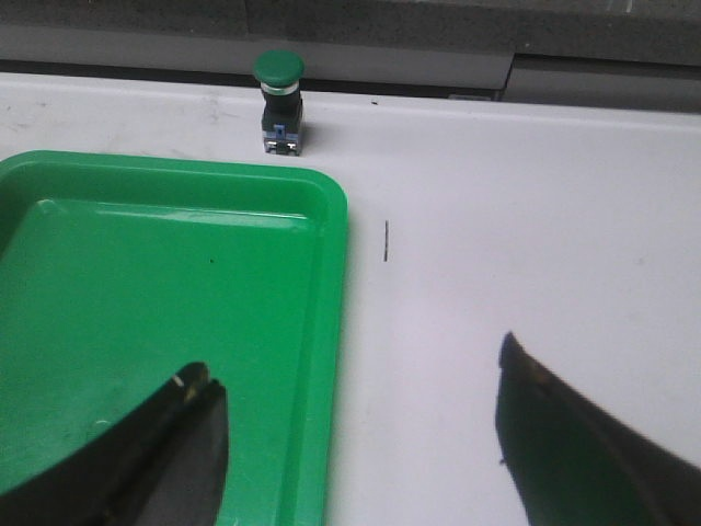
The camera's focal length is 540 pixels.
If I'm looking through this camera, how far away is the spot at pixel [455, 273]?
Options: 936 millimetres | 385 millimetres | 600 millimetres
385 millimetres
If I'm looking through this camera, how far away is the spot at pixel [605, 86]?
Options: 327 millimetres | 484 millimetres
484 millimetres
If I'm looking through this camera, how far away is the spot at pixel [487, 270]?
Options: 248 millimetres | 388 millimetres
388 millimetres
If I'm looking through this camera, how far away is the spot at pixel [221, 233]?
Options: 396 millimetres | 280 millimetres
396 millimetres
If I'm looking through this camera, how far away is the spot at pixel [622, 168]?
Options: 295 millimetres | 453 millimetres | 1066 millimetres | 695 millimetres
453 millimetres
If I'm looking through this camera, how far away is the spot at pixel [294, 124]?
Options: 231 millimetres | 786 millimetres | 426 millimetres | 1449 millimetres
426 millimetres
